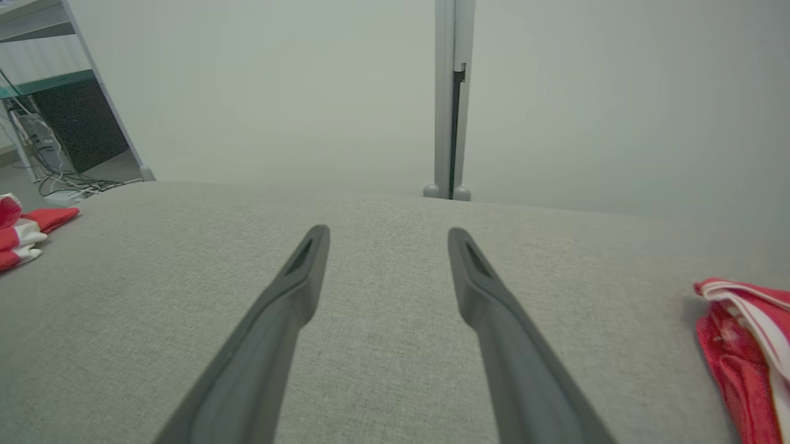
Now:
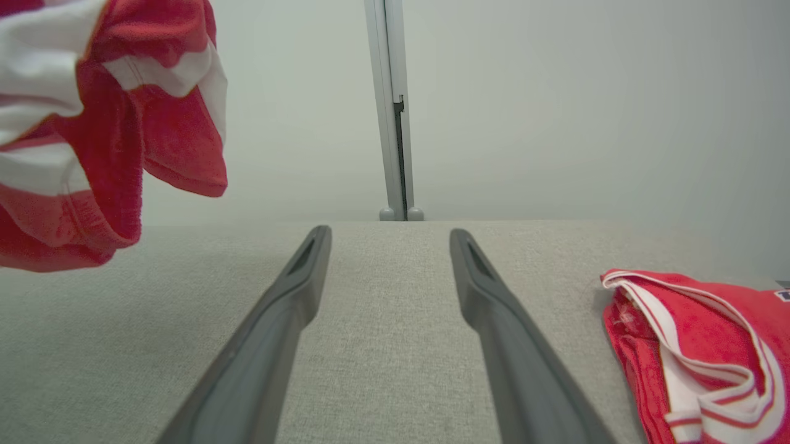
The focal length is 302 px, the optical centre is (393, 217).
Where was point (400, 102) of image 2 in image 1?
[461, 71]
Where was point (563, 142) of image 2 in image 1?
[641, 130]
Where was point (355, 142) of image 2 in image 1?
[408, 112]
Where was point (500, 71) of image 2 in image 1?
[580, 43]
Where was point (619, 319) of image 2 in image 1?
[720, 336]
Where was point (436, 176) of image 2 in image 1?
[489, 155]
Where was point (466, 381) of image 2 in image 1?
hidden
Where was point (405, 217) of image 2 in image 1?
[450, 196]
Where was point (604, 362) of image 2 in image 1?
[699, 382]
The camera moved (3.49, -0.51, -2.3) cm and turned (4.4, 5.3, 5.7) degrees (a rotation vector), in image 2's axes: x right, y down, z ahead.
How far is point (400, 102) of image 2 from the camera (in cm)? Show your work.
Match in image 1: (461, 71)
Lens distortion: small
With the camera's turn undone = (461, 71) rotated by (-4.4, -5.3, -5.7) degrees = (418, 96)
Disparity in x = 418 - 400 = 18 px
Pixels from centre = 418 - 393 = 25 px
Depth = (focal length · move right - pixels from centre · move ahead) / disparity = (302 · 3.49 - 25 · (-2.3)) / 18 = (1053.98 - (-57.5)) / 18 = 1111.48 / 18 = 61.7 cm
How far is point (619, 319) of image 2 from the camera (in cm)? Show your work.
Match in image 1: (720, 336)
Lens distortion: too large to triangulate
Estimated depth ≈ 23.3 cm
